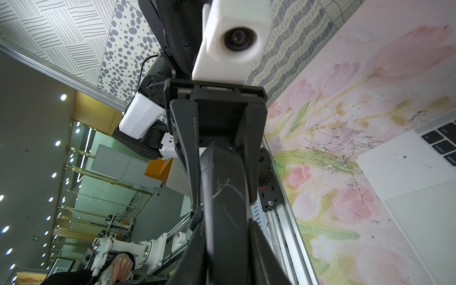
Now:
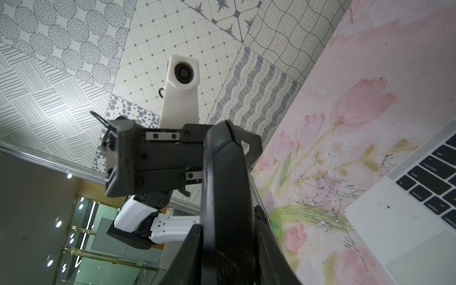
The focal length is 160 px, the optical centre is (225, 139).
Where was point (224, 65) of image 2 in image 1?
out of view
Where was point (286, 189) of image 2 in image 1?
[297, 136]
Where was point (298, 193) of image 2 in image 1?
[309, 140]
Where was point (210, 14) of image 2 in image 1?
out of view
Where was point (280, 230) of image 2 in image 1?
[283, 169]
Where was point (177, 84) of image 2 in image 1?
moved
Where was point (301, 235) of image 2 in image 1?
[304, 174]
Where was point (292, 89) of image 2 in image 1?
[325, 32]
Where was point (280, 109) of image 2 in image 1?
[305, 54]
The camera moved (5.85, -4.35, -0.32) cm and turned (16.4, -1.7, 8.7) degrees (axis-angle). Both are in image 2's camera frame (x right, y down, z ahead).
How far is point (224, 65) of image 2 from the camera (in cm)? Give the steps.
Same point in image 1: out of view, so can't triangulate
Estimated depth: about 56.8 cm
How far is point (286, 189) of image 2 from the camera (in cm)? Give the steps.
Same point in image 1: (297, 136)
Lens distortion: small
With the camera's turn undone = (297, 136) rotated by (-16.4, 1.7, -8.7) degrees = (307, 171)
Parallax in x = 307 - 286 = 21 px
Pixels from centre = 307 - 225 = 82 px
Depth = (focal length * move right - pixels from centre * move ahead) / parallax = (160 * 5.85 - 82 * (-0.32)) / 21 = (936 - (-26.24)) / 21 = 962.24 / 21 = 45.8 cm
